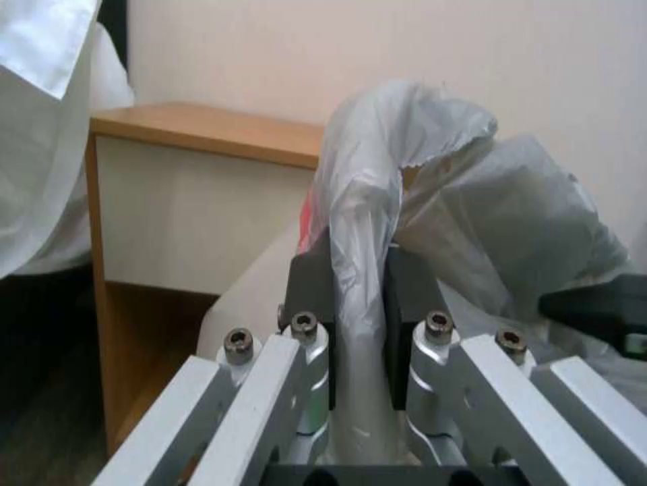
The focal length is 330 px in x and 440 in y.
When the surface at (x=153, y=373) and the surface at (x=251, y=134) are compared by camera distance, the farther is the surface at (x=153, y=373).
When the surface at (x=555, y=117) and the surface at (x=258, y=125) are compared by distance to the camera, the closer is the surface at (x=258, y=125).
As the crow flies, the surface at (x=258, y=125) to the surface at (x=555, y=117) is 68 cm.
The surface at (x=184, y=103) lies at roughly 67 cm from the camera.
